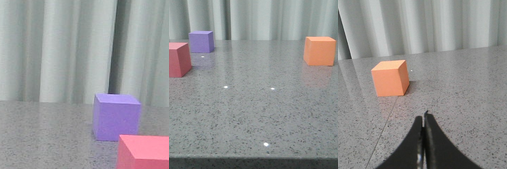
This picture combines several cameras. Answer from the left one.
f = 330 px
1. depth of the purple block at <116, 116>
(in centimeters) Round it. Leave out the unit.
49
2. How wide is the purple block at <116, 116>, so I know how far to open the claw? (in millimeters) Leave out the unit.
72
